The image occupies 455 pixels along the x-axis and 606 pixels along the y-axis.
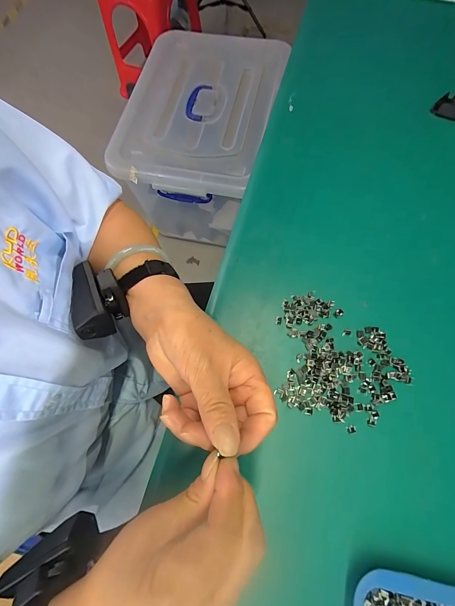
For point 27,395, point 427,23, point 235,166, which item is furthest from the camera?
point 235,166

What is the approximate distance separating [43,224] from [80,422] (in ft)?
0.592

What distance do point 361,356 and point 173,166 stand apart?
76.4 centimetres

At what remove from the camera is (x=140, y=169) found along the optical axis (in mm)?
831

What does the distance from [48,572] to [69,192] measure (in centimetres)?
29.3

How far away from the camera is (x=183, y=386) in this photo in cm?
23.7

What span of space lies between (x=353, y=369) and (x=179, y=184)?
714 millimetres

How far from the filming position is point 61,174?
260 millimetres

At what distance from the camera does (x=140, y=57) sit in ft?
4.989

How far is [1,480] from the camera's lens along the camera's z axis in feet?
0.664

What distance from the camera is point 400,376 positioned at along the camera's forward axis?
288 millimetres

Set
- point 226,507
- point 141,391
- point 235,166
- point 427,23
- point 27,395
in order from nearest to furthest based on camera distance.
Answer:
point 226,507 < point 27,395 < point 141,391 < point 427,23 < point 235,166

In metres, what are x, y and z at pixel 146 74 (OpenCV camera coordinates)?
(-0.278, -0.786, 1.011)

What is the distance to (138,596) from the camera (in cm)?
14.4

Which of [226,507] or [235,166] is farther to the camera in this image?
[235,166]

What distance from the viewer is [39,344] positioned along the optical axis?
0.207 meters

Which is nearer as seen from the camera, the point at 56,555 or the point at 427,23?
the point at 56,555

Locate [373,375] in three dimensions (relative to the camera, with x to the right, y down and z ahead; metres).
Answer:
(0.144, 0.071, 0.290)

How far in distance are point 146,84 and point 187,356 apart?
44.98 inches

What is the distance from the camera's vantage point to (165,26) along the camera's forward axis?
115.4cm

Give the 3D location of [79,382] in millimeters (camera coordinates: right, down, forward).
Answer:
(-122, 65, 242)

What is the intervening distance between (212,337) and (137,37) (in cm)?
189.0
